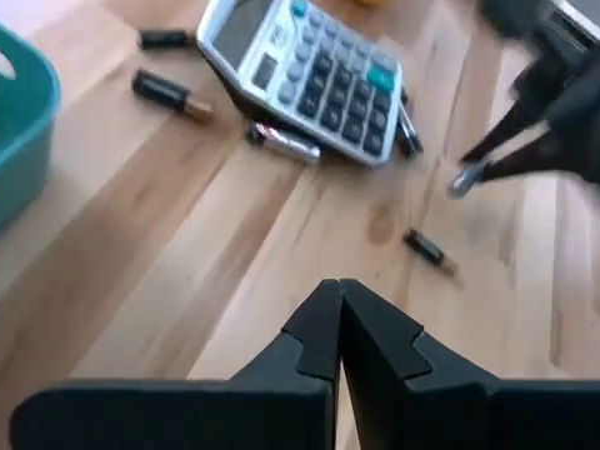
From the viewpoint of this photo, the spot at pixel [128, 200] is 217 millimeters away.
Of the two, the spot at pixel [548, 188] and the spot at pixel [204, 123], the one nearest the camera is the spot at pixel [204, 123].
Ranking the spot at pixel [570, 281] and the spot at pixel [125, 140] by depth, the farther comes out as the spot at pixel [570, 281].
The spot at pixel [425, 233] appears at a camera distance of 294 millimeters.
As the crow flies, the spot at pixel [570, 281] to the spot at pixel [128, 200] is 351 millimeters.
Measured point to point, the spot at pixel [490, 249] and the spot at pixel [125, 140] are 271 millimeters apart.
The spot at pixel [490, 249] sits 315 millimeters from the camera.
